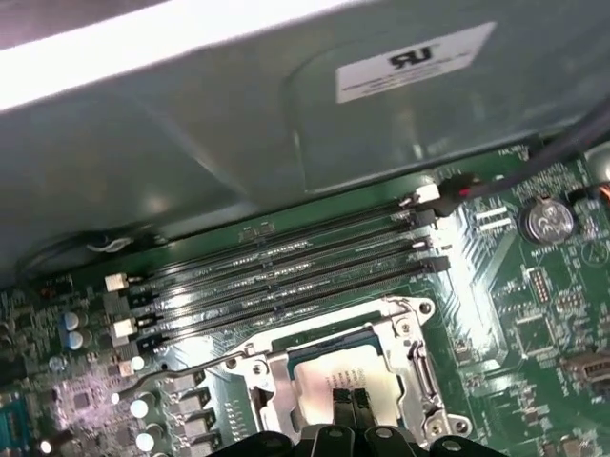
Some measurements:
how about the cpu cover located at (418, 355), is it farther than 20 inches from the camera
No
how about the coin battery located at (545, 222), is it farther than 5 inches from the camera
Yes
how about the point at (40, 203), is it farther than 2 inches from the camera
Yes
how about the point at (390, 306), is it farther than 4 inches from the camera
Yes
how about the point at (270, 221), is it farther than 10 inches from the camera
No
